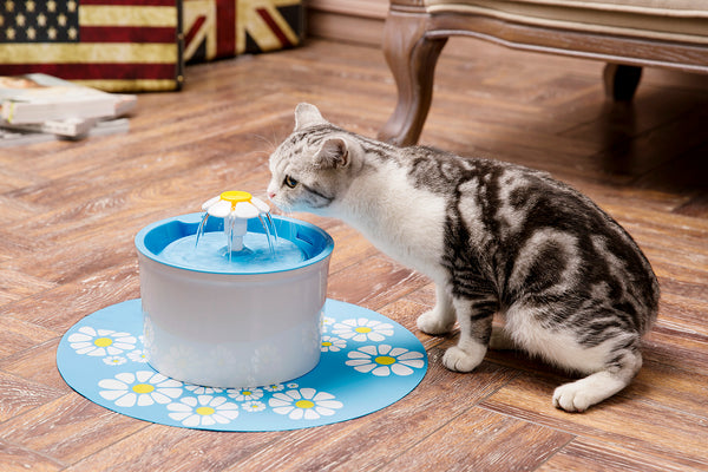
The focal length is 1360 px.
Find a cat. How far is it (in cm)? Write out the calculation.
Position in the image: (486, 249)
Opposite edges: (288, 139), (638, 338)
Size in the image = √((638 - 288)² + (338 - 139)²) = 403 px
Real size ≈ 40.5 cm
Distance = focal length · real size / size in the image = 1360 · 40.5 / 403 = 136.7 cm
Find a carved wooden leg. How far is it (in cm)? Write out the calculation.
Position in the image: (410, 74)
Opposite edges: (406, 145), (412, 13)
Size in the image = √((412 - 406)² + (145 - 13)²) = 132 px
Real size ≈ 20.1 cm
Distance = focal length · real size / size in the image = 1360 · 20.1 / 132 = 207.1 cm
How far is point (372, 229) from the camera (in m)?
1.39
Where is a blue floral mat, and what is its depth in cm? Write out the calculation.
Position in the image: (290, 405)
Opposite edges: (60, 369), (421, 373)
Size in the image = √((421 - 60)² + (373 - 369)²) = 361 px
Real size ≈ 36.1 cm
Distance = focal length · real size / size in the image = 1360 · 36.1 / 361 = 136.0 cm
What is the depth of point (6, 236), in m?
1.69
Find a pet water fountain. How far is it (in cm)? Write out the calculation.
Position in the image: (233, 293)
Opposite edges: (143, 300), (325, 288)
Size in the image = √((325 - 143)² + (300 - 288)²) = 182 px
Real size ≈ 17.7 cm
Distance = focal length · real size / size in the image = 1360 · 17.7 / 182 = 132.3 cm
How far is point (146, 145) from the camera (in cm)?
210.0
